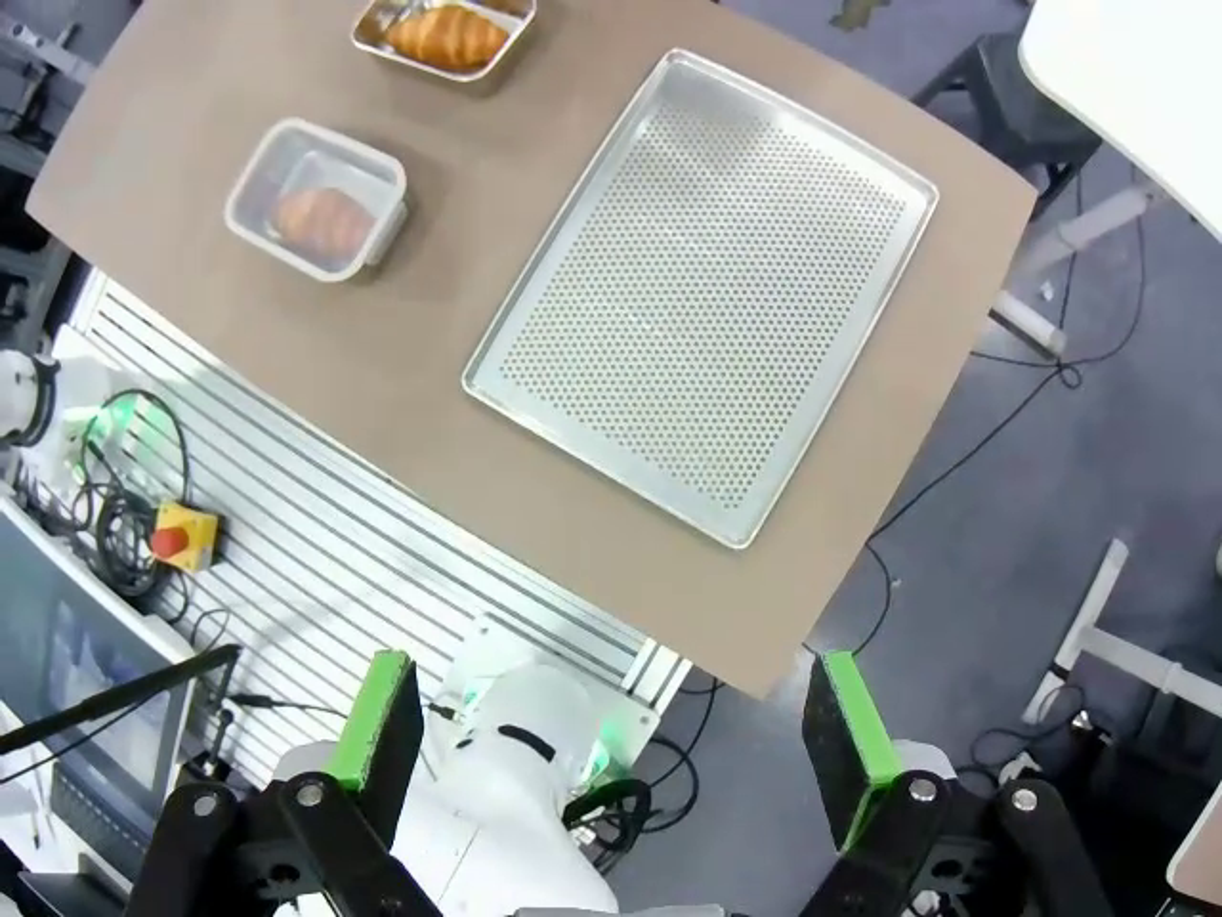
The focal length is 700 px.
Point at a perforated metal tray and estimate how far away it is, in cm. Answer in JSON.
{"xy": [707, 285], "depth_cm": 62.4}
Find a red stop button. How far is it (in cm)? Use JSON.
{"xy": [168, 541], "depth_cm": 72.9}
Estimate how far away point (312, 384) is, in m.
0.660
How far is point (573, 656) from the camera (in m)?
0.779
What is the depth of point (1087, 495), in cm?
141.2
